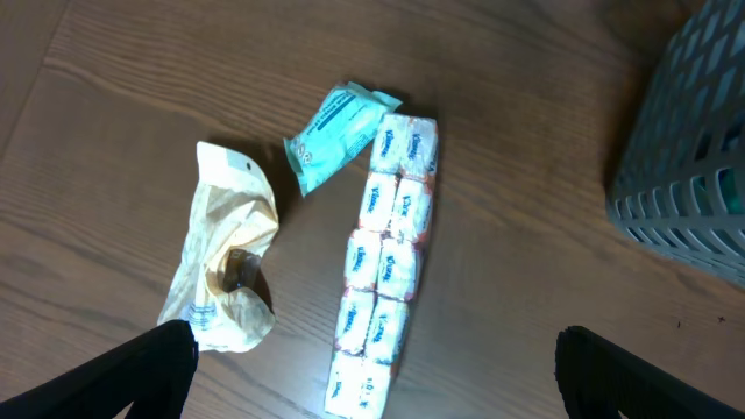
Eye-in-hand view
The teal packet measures 5.8 centimeters across.
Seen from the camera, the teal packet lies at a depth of 37.1 centimeters.
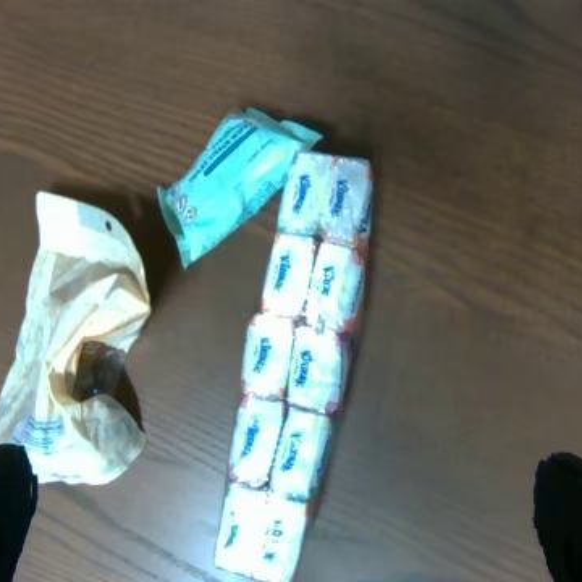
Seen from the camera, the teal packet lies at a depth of 36.9 centimeters.
